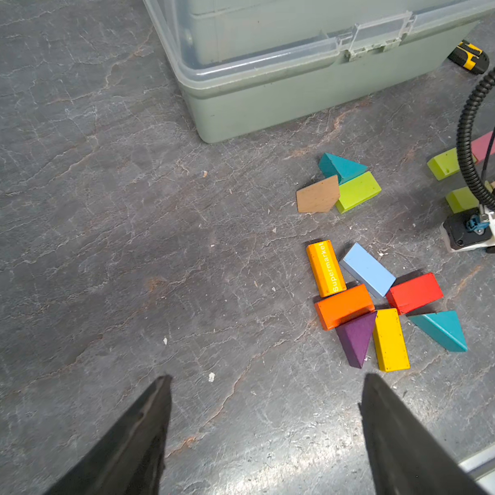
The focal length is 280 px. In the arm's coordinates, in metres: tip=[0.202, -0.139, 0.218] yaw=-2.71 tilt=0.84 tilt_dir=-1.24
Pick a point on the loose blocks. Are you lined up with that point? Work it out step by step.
Loose blocks: pixel (369, 268)
Where the gripper would land, going straight down: (245, 367)
Offset right in the image ≈ 0.141 m
Offset up in the image ≈ 0.098 m
Image right, in the arm's axes = (cos(yaw), sin(yaw)) = (cos(-2.71), sin(-2.71)) = (-0.908, -0.418)
Image up, in the arm's axes = (-sin(yaw), cos(yaw)) = (0.418, -0.908)
Move = offset right × image right + offset up × image up = 0.141 × (-0.908, -0.418) + 0.098 × (0.418, -0.908) = (-0.087, -0.148) m
New position = tip + move = (0.202, -0.139) + (-0.087, -0.148) = (0.115, -0.287) m
Length of the move = √((-0.087)² + (-0.148)²) = 0.172 m
Lined up (within 0.02 m)? 0.172 ≥ 0.02, so no
